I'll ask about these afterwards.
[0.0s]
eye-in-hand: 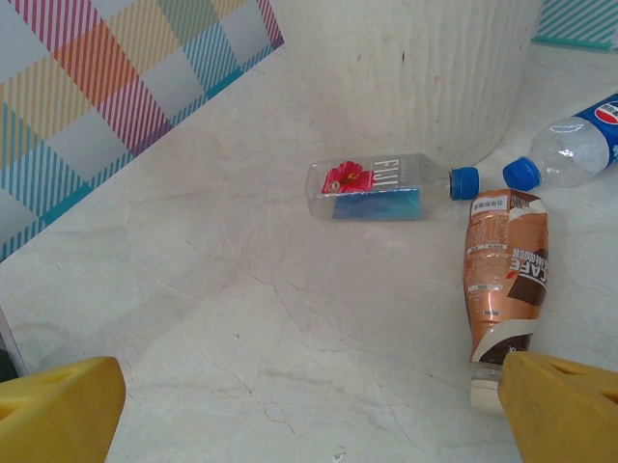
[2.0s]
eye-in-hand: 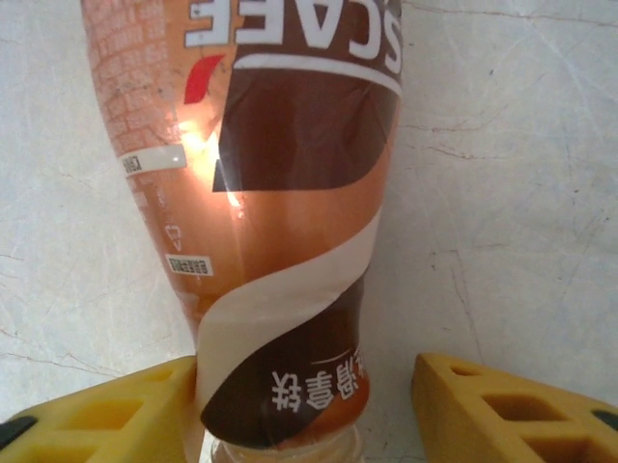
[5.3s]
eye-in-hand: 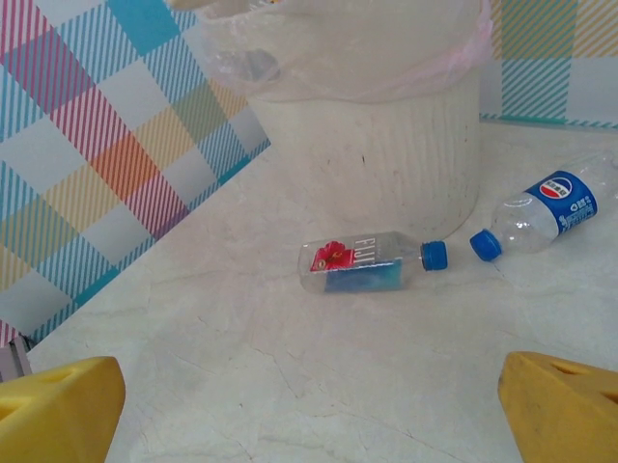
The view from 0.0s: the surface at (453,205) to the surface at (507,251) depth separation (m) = 0.107
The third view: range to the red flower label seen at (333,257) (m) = 0.419
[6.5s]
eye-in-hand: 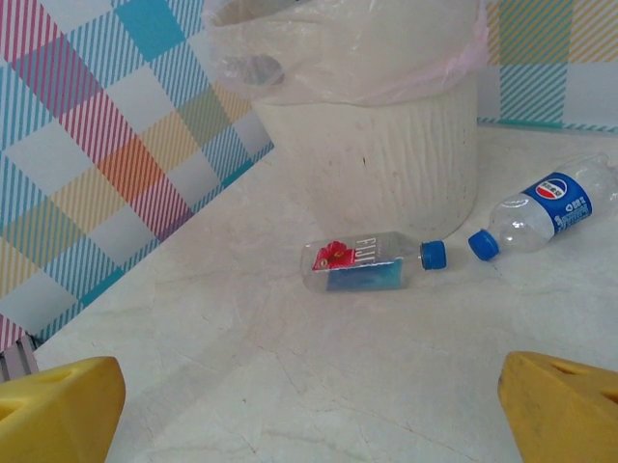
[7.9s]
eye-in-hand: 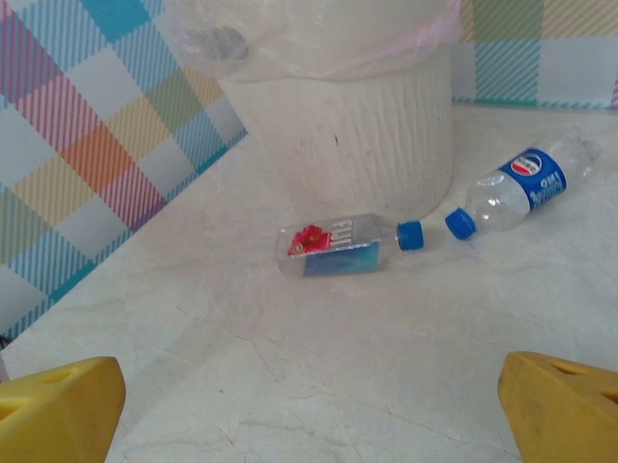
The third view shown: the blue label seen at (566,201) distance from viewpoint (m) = 0.363
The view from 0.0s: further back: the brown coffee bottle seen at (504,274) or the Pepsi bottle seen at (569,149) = Pepsi bottle
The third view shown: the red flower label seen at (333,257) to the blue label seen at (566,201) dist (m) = 0.235
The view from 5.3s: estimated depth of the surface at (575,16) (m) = 0.455
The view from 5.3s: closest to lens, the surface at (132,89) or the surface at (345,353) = surface at (345,353)
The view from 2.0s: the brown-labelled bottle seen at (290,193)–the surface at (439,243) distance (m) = 0.053
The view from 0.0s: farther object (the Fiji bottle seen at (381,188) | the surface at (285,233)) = surface at (285,233)
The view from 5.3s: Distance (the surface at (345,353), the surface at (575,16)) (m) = 0.484
